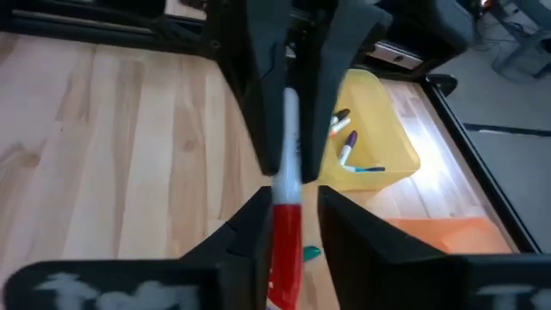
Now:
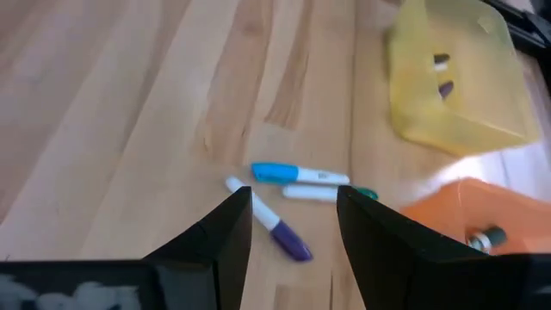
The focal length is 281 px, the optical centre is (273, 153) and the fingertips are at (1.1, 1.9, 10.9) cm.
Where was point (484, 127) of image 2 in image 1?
[380, 174]
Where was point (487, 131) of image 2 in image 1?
[383, 175]
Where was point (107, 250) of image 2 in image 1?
out of view
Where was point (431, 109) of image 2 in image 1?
[338, 173]
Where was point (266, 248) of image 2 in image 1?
out of view
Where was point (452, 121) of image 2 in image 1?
[356, 177]
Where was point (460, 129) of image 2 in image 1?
[363, 178]
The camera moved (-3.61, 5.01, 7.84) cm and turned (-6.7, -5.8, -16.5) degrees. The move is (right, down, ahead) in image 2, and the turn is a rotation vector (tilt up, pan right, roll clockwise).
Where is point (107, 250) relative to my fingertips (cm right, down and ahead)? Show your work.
Same point in image 1: out of view, so can't triangulate
Estimated depth ≈ 17.7 cm
Right of the camera = (x − centre x) × depth ÷ focal length = (107 − 273) × 17.7 ÷ 281 = -10.5 cm
Down from the camera = (y − centre y) × depth ÷ focal length = (250 − 153) × 17.7 ÷ 281 = 6.1 cm
From the fingertips = (right, down, depth) − fingertips = (-10.5, 6.1, 17.7) − (1.1, 1.9, 10.9) = (-11.6, 4.2, 6.8) cm
Between the fingers? no
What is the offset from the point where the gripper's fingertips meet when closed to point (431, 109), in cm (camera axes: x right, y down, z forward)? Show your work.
Same point in image 1: (338, 173)
Lens distortion: small
Corrected for the turn = (338, 173) rotated by (6.7, 5.8, 16.5) degrees = (364, 163)
Parallax in x = 364 − 431 = -67 px
Pixels from centre = 364 − 273 = 91 px
Depth = (focal length × move right − pixels from centre × move ahead) ÷ parallax = (281 × (-3.61) − 91 × 7.84) ÷ (-67) = (-1014.41 − 713.44) ÷ (-67) = -1727.85 ÷ (-67) = 25.8 cm
Right of the camera ≈ 14.8 cm
Down from the camera ≈ -4.1 cm
From the fingertips = (right, down, depth) − fingertips = (14.8, -4.1, 25.8) − (1.1, 1.9, 10.9) = (13.7, -6.0, 14.9) cm
Between the fingers? no
